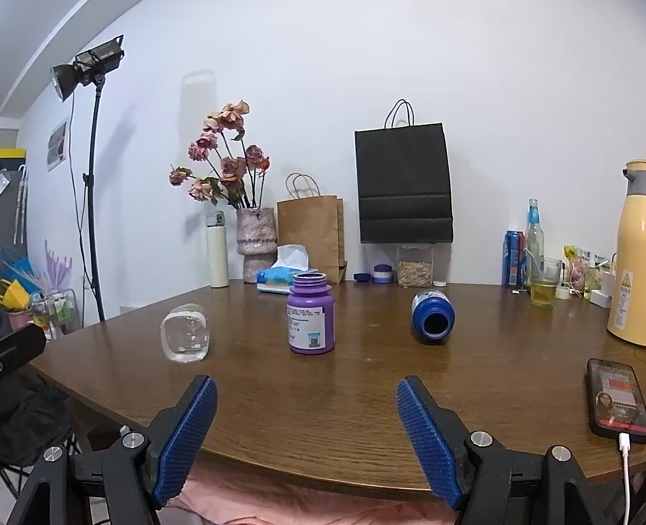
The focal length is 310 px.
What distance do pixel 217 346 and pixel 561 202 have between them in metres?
1.03

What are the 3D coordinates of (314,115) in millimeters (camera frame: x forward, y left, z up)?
(944, 23, 498)

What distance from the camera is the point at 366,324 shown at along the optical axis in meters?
0.51

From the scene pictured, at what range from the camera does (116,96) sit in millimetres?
1227

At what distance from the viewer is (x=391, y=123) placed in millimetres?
878

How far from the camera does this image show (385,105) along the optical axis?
87.3 cm

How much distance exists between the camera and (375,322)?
20.16 inches

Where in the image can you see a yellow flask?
[643, 253]

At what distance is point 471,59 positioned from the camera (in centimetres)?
76.2

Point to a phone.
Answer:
[617,399]

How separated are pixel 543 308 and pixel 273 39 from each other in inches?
49.02

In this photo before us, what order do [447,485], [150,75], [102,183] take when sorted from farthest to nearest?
1. [102,183]
2. [150,75]
3. [447,485]

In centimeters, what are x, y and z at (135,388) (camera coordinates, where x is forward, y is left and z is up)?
(27.7, 21.3, -13.8)

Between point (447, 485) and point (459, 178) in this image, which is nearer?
point (447, 485)

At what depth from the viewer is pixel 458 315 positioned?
1.735 ft

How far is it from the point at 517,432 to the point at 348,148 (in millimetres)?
898

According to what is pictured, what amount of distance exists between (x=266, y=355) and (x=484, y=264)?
0.75 metres

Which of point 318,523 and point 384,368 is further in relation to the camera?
point 384,368

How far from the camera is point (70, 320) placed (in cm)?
144.1
